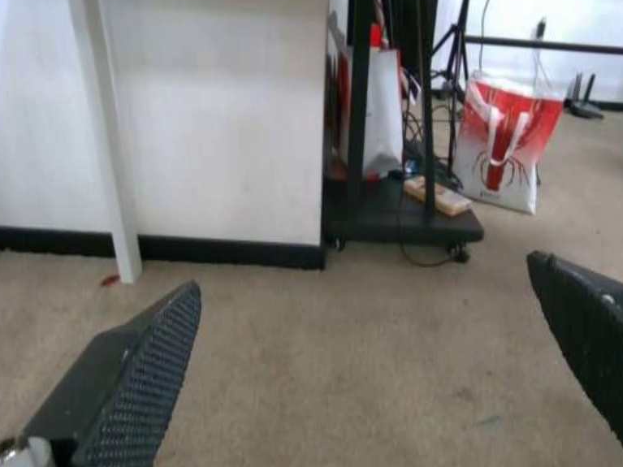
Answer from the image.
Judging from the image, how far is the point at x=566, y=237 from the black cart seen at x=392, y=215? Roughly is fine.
0.56 metres.
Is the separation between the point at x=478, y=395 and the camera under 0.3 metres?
Nope.
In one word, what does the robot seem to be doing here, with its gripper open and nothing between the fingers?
Waiting
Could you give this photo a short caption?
Robot gripper's view of a carpeted room
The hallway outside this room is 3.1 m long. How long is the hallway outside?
The hallway outside is 3.1 m long.
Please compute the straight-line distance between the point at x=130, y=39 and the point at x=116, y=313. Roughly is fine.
0.41 metres.
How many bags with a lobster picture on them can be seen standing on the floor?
Just one
